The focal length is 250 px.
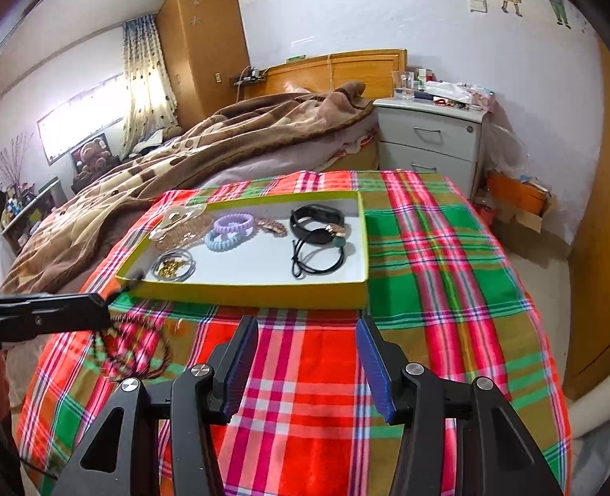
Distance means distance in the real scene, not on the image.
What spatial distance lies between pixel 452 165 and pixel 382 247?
2.245 ft

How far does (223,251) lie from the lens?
0.281 m

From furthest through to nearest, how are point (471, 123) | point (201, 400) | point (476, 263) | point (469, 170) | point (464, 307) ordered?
1. point (469, 170)
2. point (471, 123)
3. point (476, 263)
4. point (464, 307)
5. point (201, 400)

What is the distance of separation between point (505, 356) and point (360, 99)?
3.389ft

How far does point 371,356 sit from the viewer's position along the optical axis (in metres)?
0.088

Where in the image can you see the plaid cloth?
(427, 272)

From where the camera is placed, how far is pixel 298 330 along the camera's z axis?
18.7 centimetres

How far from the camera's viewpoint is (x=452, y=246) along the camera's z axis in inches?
9.07

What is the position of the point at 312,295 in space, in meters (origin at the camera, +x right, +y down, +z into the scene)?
(0.006, 0.036, 0.187)

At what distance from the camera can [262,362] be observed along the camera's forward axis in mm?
169

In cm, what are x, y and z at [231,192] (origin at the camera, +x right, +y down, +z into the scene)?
(-12.7, -9.6, 40.8)

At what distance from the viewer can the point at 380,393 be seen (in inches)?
2.83

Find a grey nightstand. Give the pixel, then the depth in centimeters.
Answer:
[431, 143], 72.0 centimeters

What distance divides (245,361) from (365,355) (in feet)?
0.165

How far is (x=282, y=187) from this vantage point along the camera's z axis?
0.382m

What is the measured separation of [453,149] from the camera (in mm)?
672

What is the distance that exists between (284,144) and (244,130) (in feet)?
1.629

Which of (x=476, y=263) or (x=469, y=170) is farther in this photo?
(x=469, y=170)

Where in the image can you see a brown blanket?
(227, 139)

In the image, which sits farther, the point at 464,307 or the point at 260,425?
the point at 464,307
